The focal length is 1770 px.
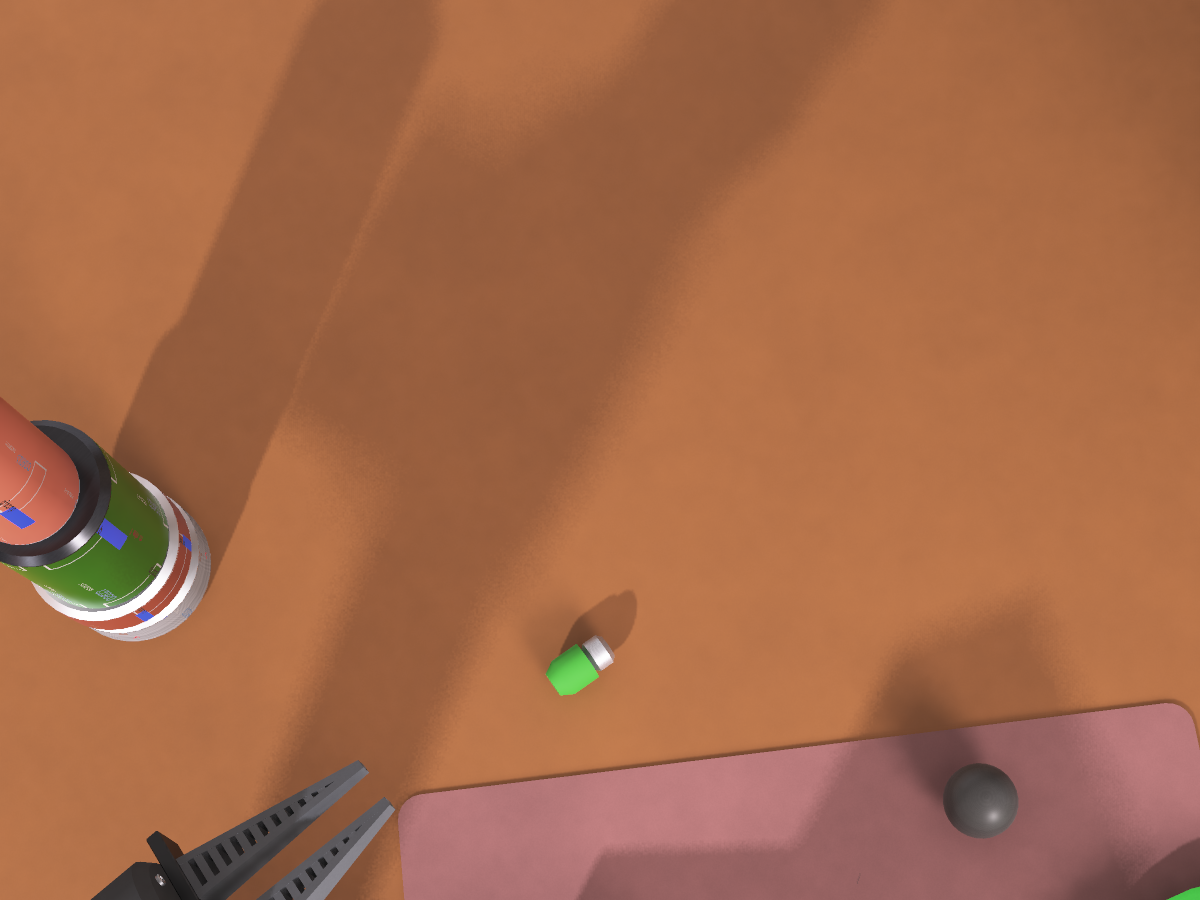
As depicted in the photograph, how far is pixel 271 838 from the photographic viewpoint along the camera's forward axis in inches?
27.54

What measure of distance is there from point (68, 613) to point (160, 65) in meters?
0.373

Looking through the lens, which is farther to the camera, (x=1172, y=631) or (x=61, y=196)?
(x=61, y=196)

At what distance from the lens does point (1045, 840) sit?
0.961m

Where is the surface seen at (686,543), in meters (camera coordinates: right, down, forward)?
(0.050, 0.054, 1.019)

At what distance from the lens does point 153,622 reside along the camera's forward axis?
987 millimetres

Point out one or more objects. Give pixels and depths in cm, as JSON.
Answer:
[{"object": "ball", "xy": [980, 800], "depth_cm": 93.0}, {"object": "plug", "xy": [579, 665], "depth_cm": 97.9}]

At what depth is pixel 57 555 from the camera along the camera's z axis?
0.848 m

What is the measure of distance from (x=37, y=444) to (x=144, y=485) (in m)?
0.175

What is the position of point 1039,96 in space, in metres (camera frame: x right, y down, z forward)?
(0.271, -0.218, 1.089)

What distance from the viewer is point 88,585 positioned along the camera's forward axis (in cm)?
89.9

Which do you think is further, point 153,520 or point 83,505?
point 153,520

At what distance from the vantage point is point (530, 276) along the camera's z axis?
1.070 m

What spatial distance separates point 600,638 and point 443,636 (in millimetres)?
92

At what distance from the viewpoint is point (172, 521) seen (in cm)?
96.5

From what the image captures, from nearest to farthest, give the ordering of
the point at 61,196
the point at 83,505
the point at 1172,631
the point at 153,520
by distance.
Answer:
the point at 83,505, the point at 153,520, the point at 1172,631, the point at 61,196

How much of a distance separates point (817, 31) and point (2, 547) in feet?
1.922

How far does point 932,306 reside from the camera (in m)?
1.053
